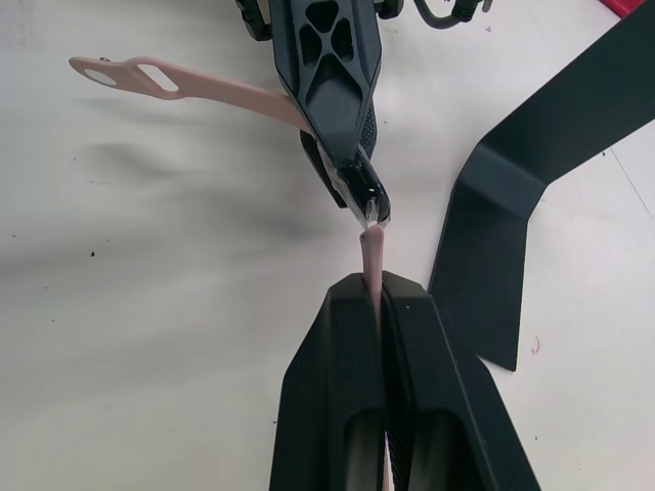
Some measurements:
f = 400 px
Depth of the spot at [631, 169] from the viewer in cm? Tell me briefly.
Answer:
It's about 31.6 cm away.
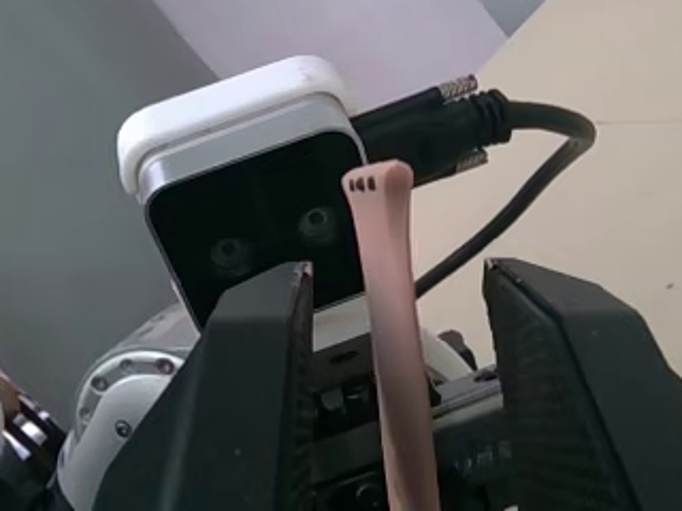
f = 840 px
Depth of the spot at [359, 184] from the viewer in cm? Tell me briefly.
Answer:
It's about 10.8 cm away.
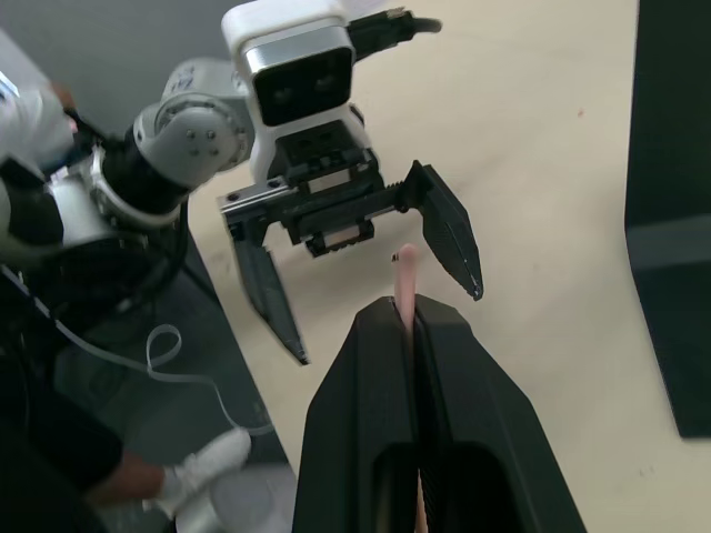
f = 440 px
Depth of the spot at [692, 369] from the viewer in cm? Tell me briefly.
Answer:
It's about 20.2 cm away.
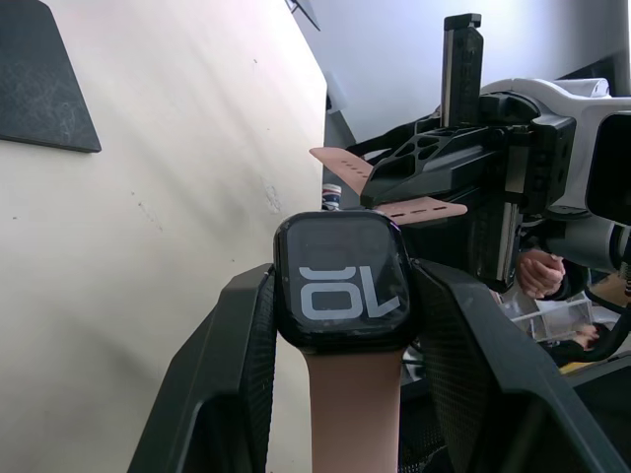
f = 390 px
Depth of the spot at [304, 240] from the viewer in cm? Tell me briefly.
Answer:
It's about 9.8 cm away.
